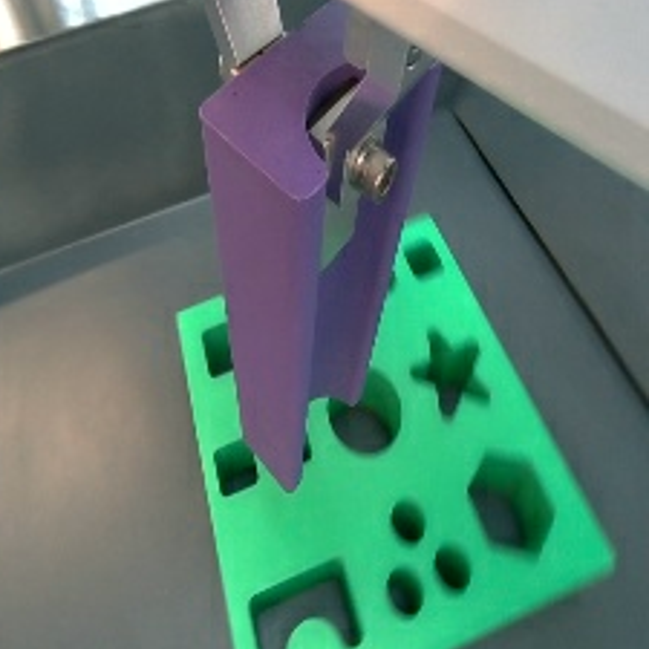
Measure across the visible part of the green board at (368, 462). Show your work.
Real size ≈ 22.5 cm
Edges: (215, 522), (530, 400)
Apparent size = √((530 − 215)² + (522 − 400)²) = 338 px
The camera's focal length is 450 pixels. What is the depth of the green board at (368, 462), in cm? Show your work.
Distance from the camera = focal length × real size ÷ apparent size = 450 × 22.5 ÷ 338 = 30.0 cm
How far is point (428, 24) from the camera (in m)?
0.07
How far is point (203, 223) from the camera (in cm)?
47.7
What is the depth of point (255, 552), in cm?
28.3
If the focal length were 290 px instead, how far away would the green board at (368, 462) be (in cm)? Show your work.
Distance from the camera = focal length × real size ÷ apparent size = 290 × 22.5 ÷ 338 = 19.3 cm
